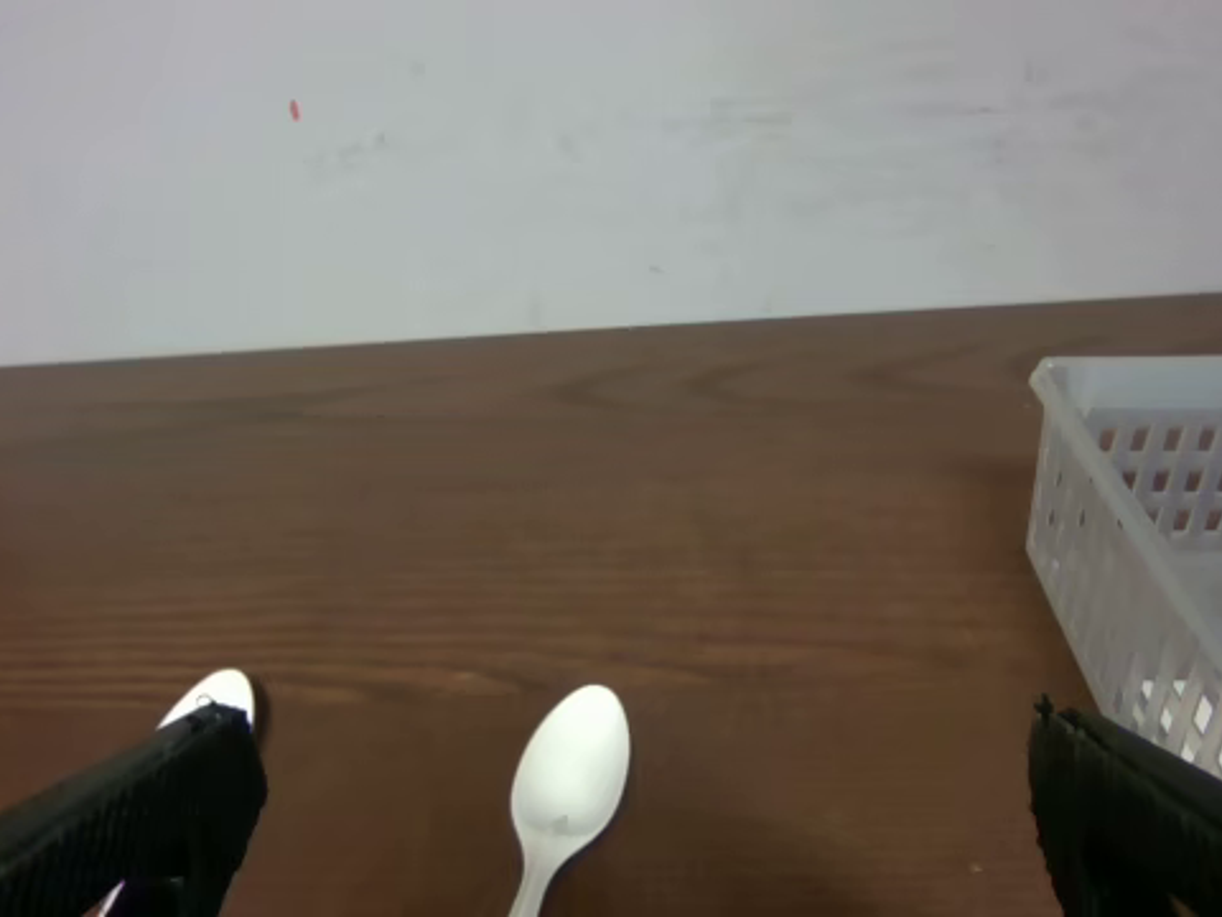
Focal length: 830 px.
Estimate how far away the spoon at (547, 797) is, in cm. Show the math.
Real size ≈ 3.6 cm
Edges: (512, 788), (612, 816)
Size in pixels = √((612 − 512)² + (816 − 788)²) = 104 px
Distance from the camera = focal length × real size ÷ size in pixels = 830 × 3.6 ÷ 104 = 28.7 cm
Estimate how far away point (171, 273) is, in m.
0.582
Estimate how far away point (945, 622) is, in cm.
34.0
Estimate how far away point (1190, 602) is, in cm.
22.9
